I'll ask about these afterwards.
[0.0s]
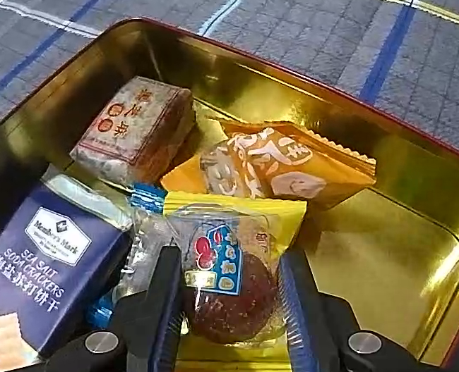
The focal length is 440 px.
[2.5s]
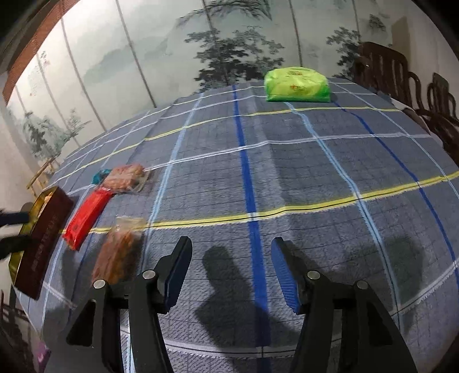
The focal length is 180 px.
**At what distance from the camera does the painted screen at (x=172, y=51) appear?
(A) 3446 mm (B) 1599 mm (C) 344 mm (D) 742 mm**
(D) 742 mm

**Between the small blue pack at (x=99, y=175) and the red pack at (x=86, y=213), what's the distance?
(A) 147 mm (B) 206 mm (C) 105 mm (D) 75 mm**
(D) 75 mm

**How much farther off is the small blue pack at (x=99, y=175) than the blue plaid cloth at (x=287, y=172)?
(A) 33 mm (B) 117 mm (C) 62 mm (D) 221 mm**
(C) 62 mm

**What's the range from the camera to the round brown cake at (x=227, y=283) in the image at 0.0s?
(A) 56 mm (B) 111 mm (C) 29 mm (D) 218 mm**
(B) 111 mm

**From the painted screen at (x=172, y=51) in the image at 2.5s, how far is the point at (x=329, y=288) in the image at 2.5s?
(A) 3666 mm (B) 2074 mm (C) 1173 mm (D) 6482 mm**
(C) 1173 mm

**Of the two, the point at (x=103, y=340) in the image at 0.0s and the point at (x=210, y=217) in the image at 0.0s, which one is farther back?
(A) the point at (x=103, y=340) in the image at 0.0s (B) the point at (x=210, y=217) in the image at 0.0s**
(B) the point at (x=210, y=217) in the image at 0.0s

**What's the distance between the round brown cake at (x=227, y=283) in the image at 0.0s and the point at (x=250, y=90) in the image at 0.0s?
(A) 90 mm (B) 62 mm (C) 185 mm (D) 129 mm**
(A) 90 mm

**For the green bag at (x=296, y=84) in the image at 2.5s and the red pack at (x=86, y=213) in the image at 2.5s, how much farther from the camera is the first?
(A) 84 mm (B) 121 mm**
(A) 84 mm

